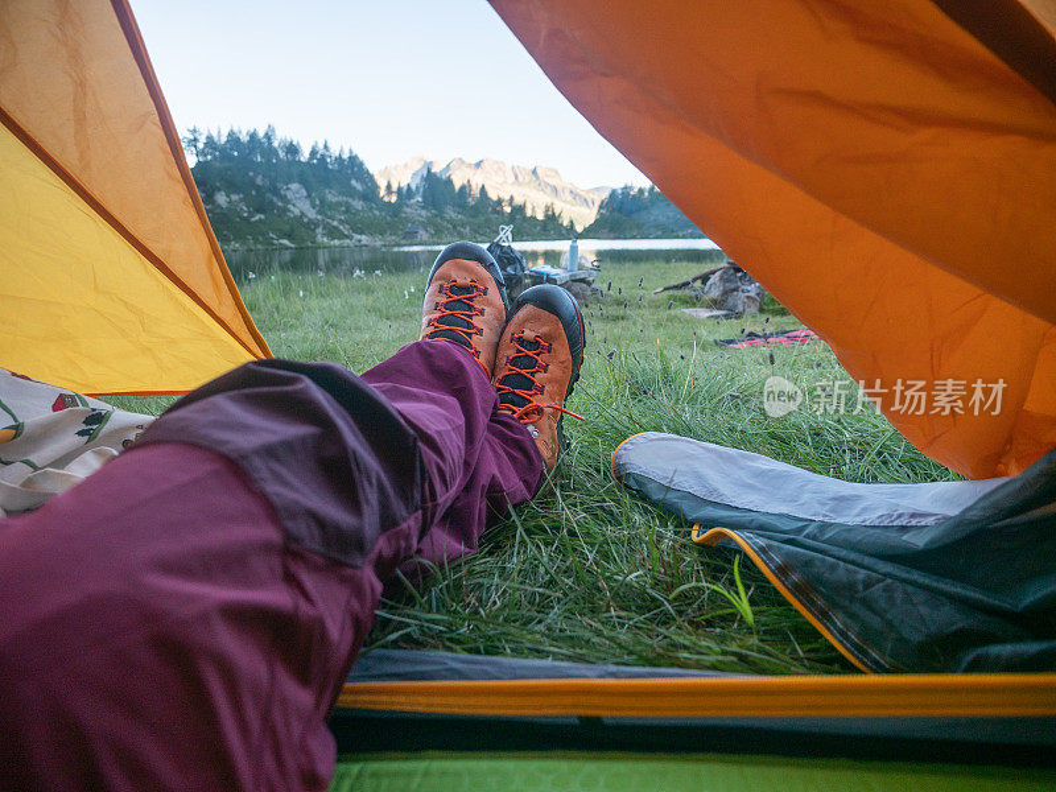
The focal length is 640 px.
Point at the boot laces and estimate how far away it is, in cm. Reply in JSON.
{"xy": [527, 382], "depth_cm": 83.5}
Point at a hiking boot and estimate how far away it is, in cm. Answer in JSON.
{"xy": [540, 364], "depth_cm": 85.7}
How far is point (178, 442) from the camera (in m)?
0.453
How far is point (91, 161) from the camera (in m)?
0.751
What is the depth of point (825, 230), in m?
0.584
